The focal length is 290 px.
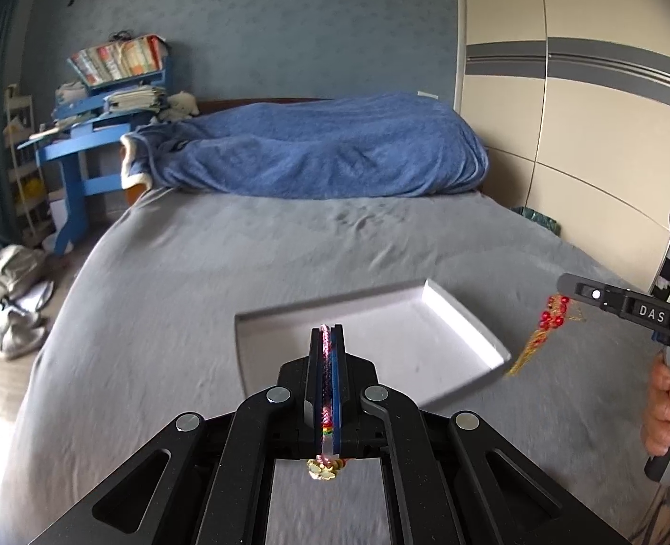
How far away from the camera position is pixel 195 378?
0.291 metres

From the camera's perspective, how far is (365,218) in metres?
0.763

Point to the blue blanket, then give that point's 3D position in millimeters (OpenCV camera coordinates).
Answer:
(328, 156), at (-20, -400, 955)

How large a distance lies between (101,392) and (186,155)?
0.850 metres

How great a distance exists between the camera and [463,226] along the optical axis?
0.768 m

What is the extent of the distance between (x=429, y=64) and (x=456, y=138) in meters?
1.100

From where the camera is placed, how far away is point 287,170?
932 mm

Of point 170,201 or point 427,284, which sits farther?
point 170,201

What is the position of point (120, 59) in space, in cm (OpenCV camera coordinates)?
(-113.5, -112.4, 90.9)

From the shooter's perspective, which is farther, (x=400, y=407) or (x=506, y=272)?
(x=506, y=272)

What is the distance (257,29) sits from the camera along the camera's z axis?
121.0 cm

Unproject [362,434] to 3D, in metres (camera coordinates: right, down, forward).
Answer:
(0.008, 0.043, 0.069)

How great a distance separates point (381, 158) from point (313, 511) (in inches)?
41.31

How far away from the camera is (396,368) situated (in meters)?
0.328

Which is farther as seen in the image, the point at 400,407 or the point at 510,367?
the point at 510,367

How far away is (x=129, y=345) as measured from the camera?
0.306m

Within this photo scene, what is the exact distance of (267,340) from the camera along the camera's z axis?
35.6 centimetres

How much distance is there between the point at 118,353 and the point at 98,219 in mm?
1760

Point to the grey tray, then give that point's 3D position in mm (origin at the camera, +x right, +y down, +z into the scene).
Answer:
(461, 327), at (177, 77, 378)
